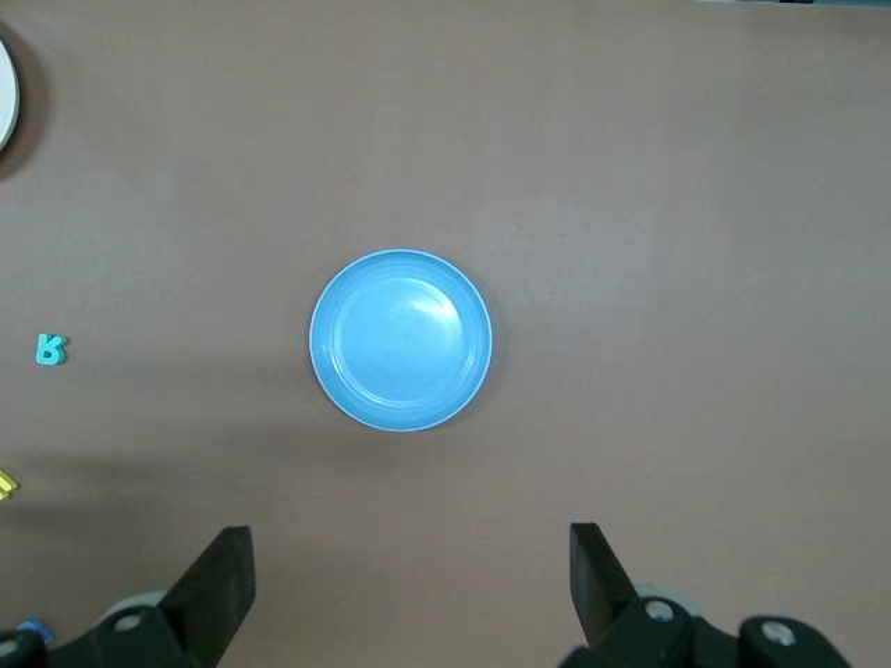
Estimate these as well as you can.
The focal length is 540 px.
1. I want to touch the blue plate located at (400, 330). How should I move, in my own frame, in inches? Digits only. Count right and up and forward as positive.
[-1.5, +0.6, +17.3]
